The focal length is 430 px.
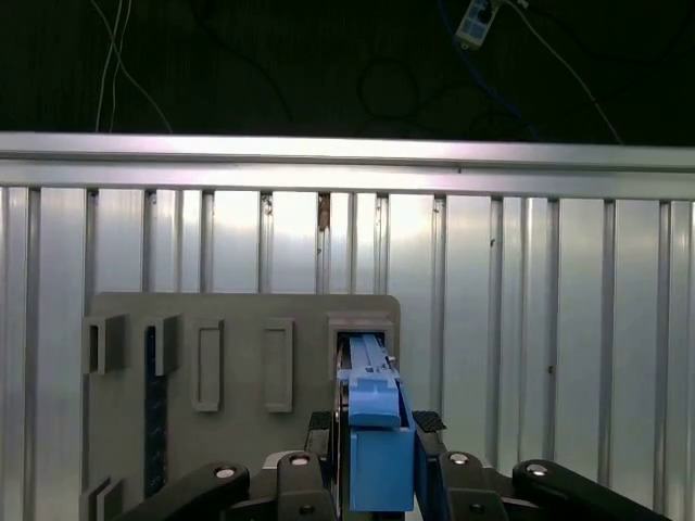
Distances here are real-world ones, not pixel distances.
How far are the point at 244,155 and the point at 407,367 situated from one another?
0.602 ft

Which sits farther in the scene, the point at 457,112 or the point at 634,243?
the point at 457,112

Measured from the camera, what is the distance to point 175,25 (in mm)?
1112

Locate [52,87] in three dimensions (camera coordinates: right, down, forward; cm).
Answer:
(-76.3, -46.5, 111.3)

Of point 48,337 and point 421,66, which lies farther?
point 421,66

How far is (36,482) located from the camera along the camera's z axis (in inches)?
11.55

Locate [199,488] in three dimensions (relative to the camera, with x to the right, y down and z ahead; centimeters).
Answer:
(-3.5, 5.3, 10.2)

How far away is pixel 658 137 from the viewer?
111.3cm

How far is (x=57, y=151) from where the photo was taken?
29.3cm

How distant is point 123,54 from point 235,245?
1100 millimetres

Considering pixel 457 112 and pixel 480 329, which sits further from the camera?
pixel 457 112

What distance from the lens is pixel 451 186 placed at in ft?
0.978

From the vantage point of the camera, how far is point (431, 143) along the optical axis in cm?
29.7

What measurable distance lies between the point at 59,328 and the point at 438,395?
0.266 meters

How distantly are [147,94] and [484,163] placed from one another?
1083mm

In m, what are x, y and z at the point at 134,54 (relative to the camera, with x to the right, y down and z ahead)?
(-0.550, -0.550, 1.113)

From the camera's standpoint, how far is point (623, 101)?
1.110 m

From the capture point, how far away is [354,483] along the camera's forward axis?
0.423 feet

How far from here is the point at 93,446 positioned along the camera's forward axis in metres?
0.287

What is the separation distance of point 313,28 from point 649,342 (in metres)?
1.088

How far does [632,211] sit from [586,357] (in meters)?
0.107
